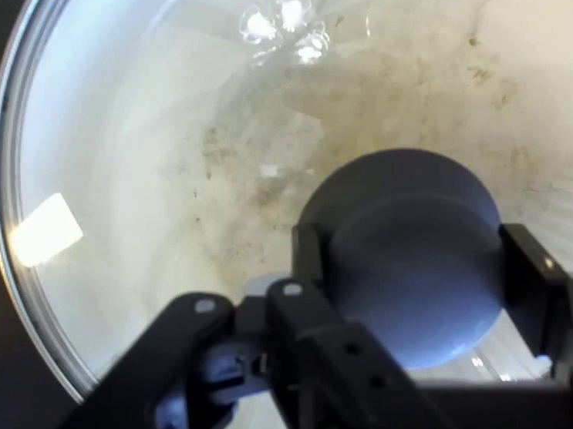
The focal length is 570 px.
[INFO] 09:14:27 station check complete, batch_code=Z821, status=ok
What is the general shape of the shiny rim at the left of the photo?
Curved, like part of a circle

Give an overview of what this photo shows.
A black mechanical gripper reaches in from the bottom of the view, with a dark, smooth, rounded object between its parts. Behind it is a clear, glossy round item with a shiny rim, over a pale surface marked with brownish specks and smudges.

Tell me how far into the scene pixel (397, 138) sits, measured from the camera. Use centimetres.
around 26.2 centimeters

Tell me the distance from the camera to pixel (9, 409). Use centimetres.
around 31.8 centimeters

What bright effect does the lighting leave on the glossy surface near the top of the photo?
Bright white reflections

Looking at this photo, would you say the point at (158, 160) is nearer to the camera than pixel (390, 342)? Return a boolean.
false

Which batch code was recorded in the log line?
Z821

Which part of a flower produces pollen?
The anther

